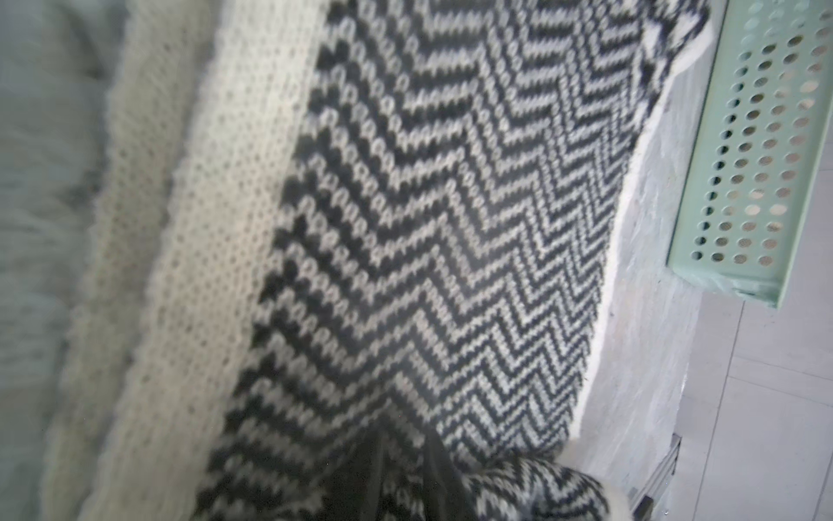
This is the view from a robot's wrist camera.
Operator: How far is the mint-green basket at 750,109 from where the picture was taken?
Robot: About 0.275 m.
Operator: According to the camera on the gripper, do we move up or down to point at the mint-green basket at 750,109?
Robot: Up.
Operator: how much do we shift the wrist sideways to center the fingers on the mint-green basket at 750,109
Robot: Right by 0.324 m.
